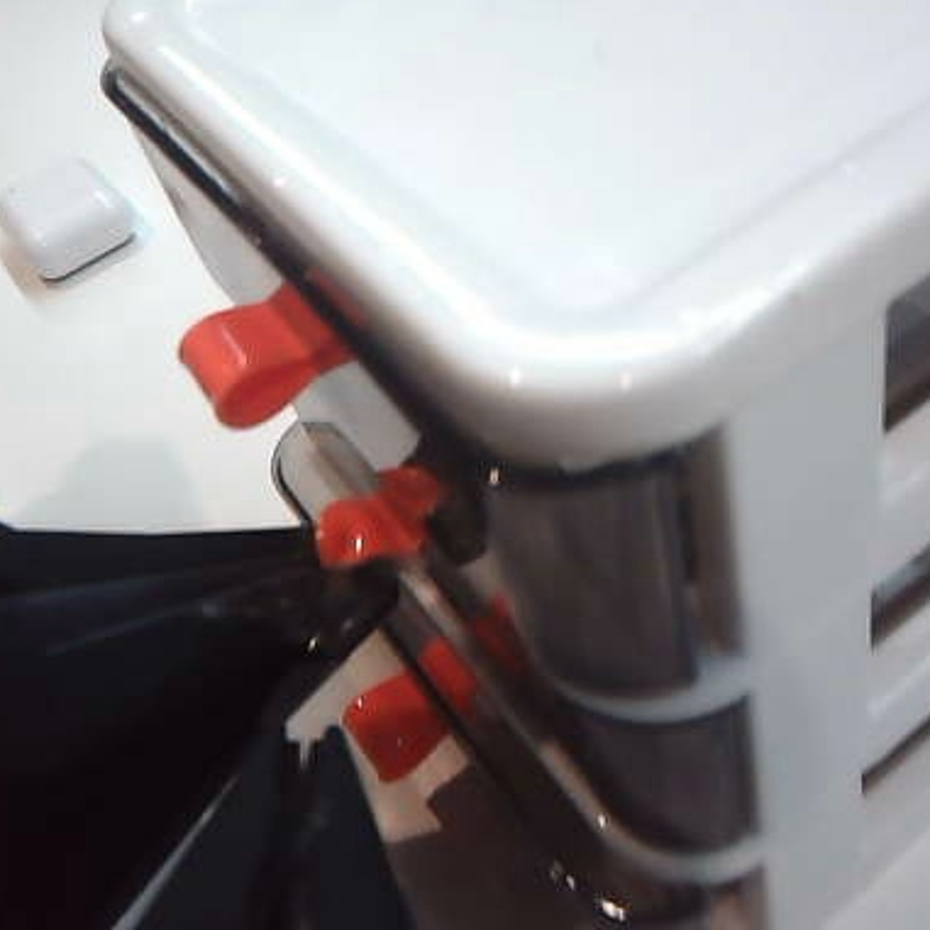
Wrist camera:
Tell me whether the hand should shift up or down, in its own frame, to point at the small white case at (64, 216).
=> Shift down.
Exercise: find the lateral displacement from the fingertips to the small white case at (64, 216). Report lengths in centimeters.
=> Should be 12.4 cm left.
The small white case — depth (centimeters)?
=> 40.5 cm from the camera.
